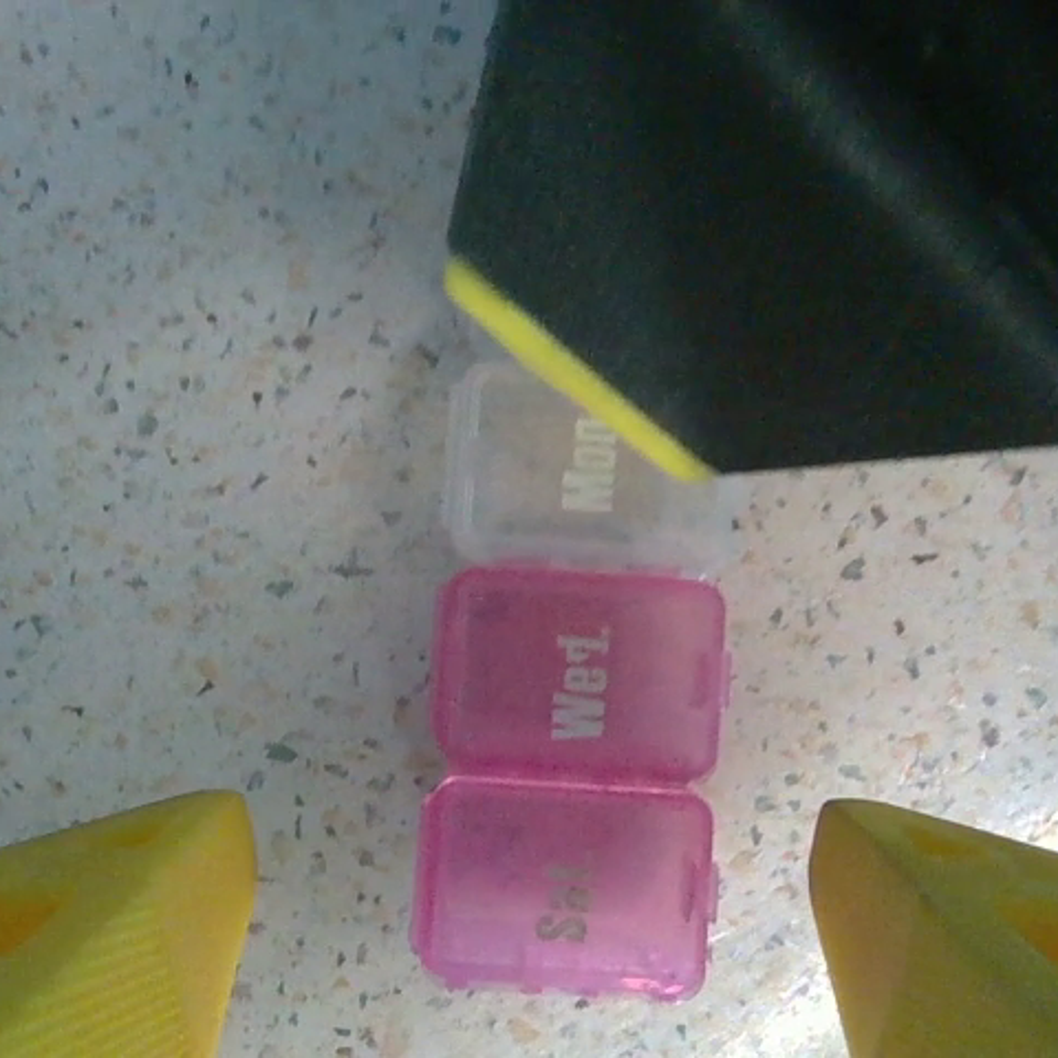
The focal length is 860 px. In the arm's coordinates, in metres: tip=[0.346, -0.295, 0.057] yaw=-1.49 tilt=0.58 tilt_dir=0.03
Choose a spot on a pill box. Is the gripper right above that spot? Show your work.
Pill box: at (569, 887)
Going straight down, the gripper lands at: (525, 796)
Error right in the image: about 0.006 m
Error up in the image: about -0.012 m
Image right, in the arm's axes = (cos(yaw), sin(yaw)) = (cos(-1.49), sin(-1.49)) = (0.081, -0.997)
Image up, in the arm's axes = (-sin(yaw), cos(yaw)) = (0.997, 0.081)
Move = error right * image right + error up * image up = 0.006 * (0.081, -0.997) + (-0.012) * (0.997, 0.081) = (-0.011, -0.007) m
New position = tip + move = (0.346, -0.295) + (-0.011, -0.007) = (0.335, -0.302) m
Distance to move = sqrt((-0.011)^2 + (-0.007)^2) = 0.013 m
Lined up (within 0.02 m)? 0.013 < 0.02, so yes
